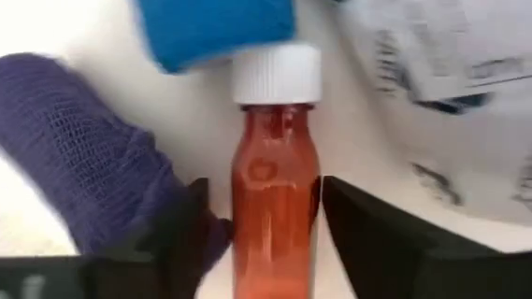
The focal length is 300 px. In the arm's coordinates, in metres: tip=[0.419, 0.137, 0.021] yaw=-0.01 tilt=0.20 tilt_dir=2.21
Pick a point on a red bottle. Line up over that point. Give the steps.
Red bottle: at (275, 195)
Spot straight below the gripper: (263, 186)
Error right in the picture ≈ 0.004 m
Error up in the picture ≈ 0.004 m
Picture right, in the arm's axes = (cos(yaw), sin(yaw)) = (cos(-0.01), sin(-0.01)) = (1.000, -0.010)
Picture up, in the arm's axes = (-sin(yaw), cos(yaw)) = (0.010, 1.000)
Move = error right × picture right + error up × picture up = 0.004 × (1.000, -0.010) + 0.004 × (0.010, 1.000) = (0.004, 0.004) m
New position = tip + move = (0.419, 0.137) + (0.004, 0.004) = (0.423, 0.141) m
Length of the move = √(0.004² + 0.004²) = 0.006 m
Lined up to begin with (within 0.02 m)? 0.006 < 0.02, so yes
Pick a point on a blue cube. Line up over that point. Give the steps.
Blue cube: at (209, 5)
Spot straight below the gripper: (263, 186)
Error right in the picture ≈ -0.013 m
Error up in the picture ≈ 0.056 m
Picture right, in the arm's axes = (cos(yaw), sin(yaw)) = (cos(-0.01), sin(-0.01)) = (1.000, -0.010)
Picture up, in the arm's axes = (-sin(yaw), cos(yaw)) = (0.010, 1.000)
Move = error right × picture right + error up × picture up = -0.013 × (1.000, -0.010) + 0.056 × (0.010, 1.000) = (-0.012, 0.056) m
New position = tip + move = (0.419, 0.137) + (-0.012, 0.056) = (0.407, 0.193) m
Length of the move = √((-0.012)² + 0.056²) = 0.057 m
Lined up to begin with (within 0.02 m)? 0.057 ≥ 0.02, so no
